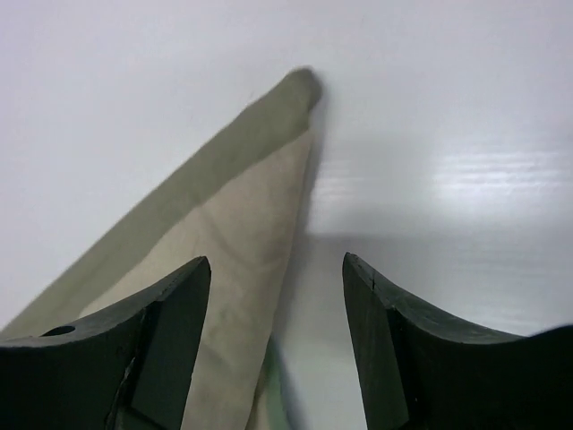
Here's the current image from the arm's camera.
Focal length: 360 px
(1) Report the depth value at the spot at (133, 39).
[a] 116 mm
[b] 235 mm
[c] 474 mm
Solution: [b]
(2) Report the depth value at the spot at (261, 93).
[a] 209 mm
[b] 147 mm
Solution: [a]
(3) Report the depth value at the spot at (495, 334).
[a] 69 mm
[b] 212 mm
[c] 121 mm
Solution: [a]
(4) Report the depth value at the spot at (414, 99).
[a] 183 mm
[b] 109 mm
Solution: [a]
